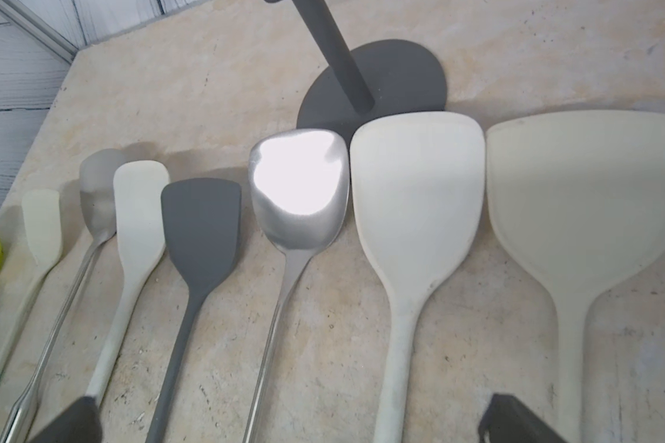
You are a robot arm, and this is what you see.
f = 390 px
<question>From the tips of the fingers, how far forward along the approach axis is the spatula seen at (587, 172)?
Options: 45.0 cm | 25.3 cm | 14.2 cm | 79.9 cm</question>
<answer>14.2 cm</answer>
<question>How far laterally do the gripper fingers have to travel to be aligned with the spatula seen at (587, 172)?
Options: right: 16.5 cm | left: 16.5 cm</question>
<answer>right: 16.5 cm</answer>
